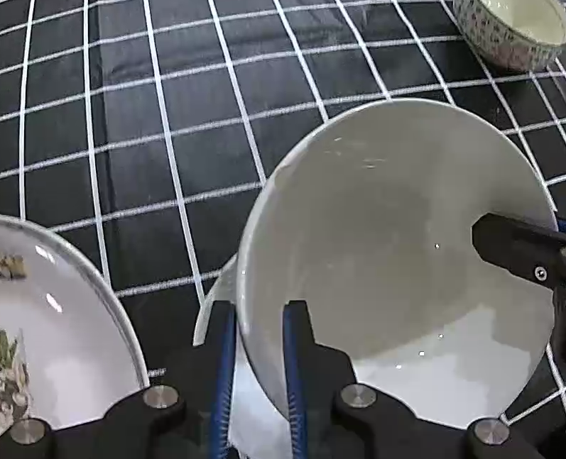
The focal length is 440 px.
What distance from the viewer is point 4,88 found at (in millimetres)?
263

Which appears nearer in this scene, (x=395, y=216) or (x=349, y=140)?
(x=349, y=140)

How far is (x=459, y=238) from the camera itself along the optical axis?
15.9 centimetres

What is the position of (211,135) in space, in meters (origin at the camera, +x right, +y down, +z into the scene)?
(-0.045, -0.059, 0.267)

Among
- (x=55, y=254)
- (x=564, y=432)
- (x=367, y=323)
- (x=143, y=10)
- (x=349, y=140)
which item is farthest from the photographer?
(x=143, y=10)

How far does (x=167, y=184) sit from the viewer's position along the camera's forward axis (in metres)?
0.253

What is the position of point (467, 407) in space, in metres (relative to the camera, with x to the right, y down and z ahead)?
(0.063, 0.061, 0.130)

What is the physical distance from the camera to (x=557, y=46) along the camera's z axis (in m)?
0.262

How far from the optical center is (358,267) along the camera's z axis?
0.159 m

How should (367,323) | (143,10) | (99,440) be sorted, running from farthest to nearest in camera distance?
1. (143,10)
2. (367,323)
3. (99,440)

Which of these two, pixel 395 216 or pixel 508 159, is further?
pixel 395 216

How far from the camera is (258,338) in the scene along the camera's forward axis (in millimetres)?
112

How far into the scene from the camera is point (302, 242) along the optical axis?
145 mm

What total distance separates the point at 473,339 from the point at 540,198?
5.6 centimetres

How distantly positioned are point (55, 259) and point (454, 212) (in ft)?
0.577

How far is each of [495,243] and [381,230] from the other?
0.140 feet

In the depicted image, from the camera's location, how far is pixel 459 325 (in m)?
0.152

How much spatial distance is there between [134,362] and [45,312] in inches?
2.38

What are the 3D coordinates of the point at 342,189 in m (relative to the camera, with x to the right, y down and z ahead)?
(0.020, -0.013, 0.144)

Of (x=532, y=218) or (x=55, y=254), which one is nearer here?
(x=532, y=218)

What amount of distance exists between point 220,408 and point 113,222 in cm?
18.7

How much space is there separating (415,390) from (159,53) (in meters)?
0.268

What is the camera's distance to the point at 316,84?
288 millimetres
